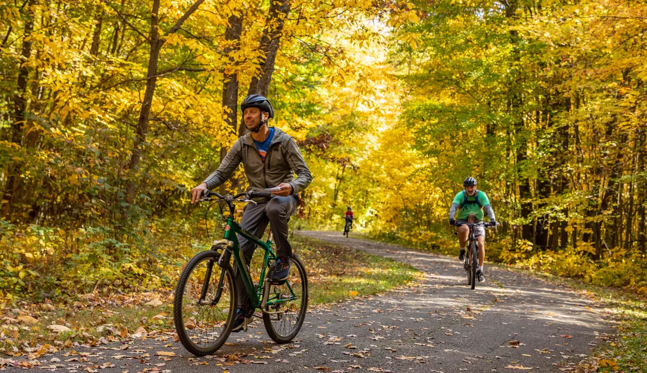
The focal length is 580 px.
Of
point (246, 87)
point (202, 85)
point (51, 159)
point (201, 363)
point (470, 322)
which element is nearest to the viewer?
point (201, 363)

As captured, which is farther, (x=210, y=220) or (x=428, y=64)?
(x=428, y=64)

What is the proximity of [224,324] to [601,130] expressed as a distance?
560 inches

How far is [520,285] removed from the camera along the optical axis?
14141 mm

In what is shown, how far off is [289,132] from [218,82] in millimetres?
2575

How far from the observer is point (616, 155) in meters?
16.1

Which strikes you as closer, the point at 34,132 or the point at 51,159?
the point at 51,159

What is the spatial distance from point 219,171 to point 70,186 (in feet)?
19.3

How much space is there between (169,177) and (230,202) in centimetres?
795

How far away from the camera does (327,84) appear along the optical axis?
514 inches

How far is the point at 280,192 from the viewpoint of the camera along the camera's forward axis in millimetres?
5113

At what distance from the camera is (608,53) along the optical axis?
13164mm

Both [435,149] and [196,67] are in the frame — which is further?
[435,149]

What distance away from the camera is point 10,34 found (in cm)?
1283

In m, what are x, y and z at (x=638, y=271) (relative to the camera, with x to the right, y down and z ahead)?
(7.94, 2.16, 14.76)

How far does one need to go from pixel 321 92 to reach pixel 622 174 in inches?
379

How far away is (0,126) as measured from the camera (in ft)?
38.9

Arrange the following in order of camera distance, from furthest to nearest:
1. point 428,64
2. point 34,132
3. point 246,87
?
1. point 428,64
2. point 246,87
3. point 34,132

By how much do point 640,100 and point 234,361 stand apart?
393 inches

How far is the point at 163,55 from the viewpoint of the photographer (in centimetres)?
1656

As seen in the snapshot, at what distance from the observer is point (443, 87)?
22094 millimetres

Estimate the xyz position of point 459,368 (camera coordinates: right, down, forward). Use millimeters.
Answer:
(1273, 1698, 5469)

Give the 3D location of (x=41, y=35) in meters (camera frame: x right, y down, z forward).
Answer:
(-4.53, -2.42, 9.38)
